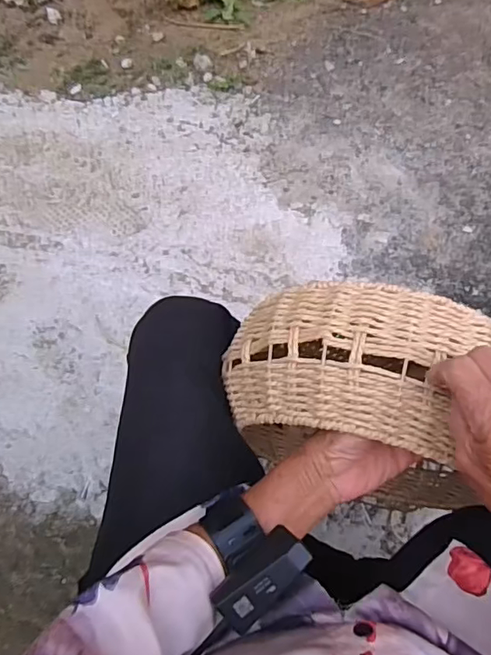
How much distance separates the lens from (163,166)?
1.26 m

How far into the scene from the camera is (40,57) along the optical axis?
4.993ft

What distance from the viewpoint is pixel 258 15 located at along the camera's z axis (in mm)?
1543

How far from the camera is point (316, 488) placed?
1.306 feet

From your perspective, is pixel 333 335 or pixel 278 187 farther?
pixel 278 187

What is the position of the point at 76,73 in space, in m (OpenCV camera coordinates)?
(-0.463, -0.696, 1.471)

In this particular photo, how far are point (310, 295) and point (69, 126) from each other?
45.21 inches

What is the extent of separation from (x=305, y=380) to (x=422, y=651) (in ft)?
0.64

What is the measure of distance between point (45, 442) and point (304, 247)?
2.136ft

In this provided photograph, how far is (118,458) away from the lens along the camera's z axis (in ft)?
1.57

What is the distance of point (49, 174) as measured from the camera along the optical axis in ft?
4.17

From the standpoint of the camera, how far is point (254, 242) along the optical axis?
45.13 inches

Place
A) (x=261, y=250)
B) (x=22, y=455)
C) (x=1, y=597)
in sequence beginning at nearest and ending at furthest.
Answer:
1. (x=1, y=597)
2. (x=22, y=455)
3. (x=261, y=250)

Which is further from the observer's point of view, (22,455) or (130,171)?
(130,171)

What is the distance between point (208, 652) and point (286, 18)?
64.20 inches

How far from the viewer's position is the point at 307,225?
45.57 inches

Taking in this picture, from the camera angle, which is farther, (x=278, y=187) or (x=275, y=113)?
(x=275, y=113)

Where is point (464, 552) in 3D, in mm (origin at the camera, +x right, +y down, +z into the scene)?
(188, 193, 428)

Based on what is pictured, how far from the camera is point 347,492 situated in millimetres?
406

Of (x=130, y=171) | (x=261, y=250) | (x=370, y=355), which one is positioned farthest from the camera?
(x=130, y=171)

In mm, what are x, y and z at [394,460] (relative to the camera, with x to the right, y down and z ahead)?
(126, 112, 426)

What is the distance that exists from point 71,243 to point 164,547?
0.92m

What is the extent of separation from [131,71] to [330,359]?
134.9 centimetres
